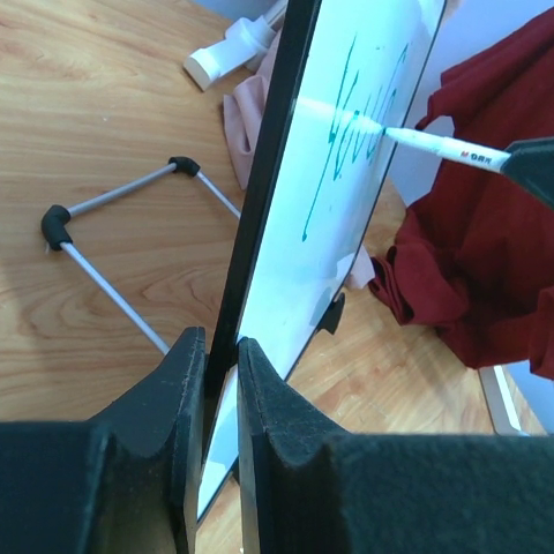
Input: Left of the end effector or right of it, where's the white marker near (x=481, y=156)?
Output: Relative to the gripper, the white marker near (x=481, y=156) is on the right.
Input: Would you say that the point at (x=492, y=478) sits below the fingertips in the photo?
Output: Yes.
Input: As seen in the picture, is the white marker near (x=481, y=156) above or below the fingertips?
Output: The white marker near (x=481, y=156) appears above the fingertips in the picture.
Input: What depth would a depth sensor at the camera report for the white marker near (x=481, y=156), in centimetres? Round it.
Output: The white marker near (x=481, y=156) lies at roughly 25 cm from the camera.
